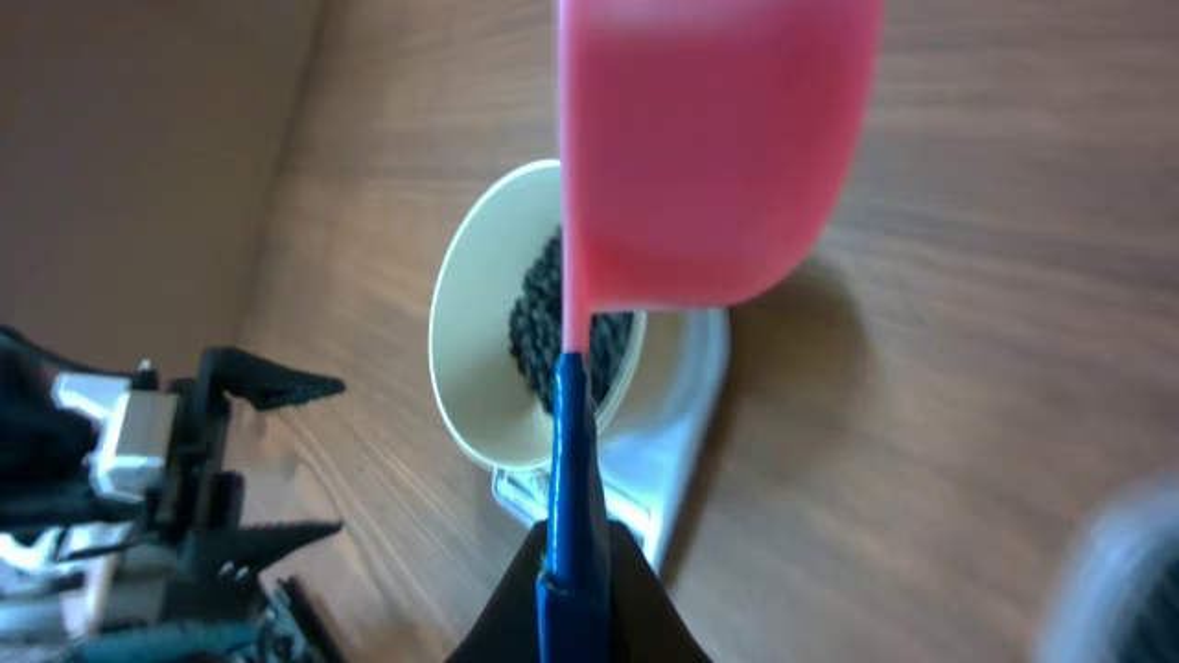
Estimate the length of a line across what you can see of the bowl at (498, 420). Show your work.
Physical span ≈ 16.4 cm
Opposite edges: (488, 466), (497, 180)
Span in pixels = sqrt((497 - 488)^2 + (466 - 180)^2) = 286 px
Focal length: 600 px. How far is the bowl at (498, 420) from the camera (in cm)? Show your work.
Distance from the camera = focal length * physical span / span in pixels = 600 * 16.4 / 286 = 34.4 cm
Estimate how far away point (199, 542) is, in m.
0.332
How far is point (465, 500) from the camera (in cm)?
49.9
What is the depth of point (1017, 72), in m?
0.267
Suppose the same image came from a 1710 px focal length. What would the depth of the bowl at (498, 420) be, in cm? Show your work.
Distance from the camera = focal length * physical span / span in pixels = 1710 * 16.4 / 286 = 98.1 cm
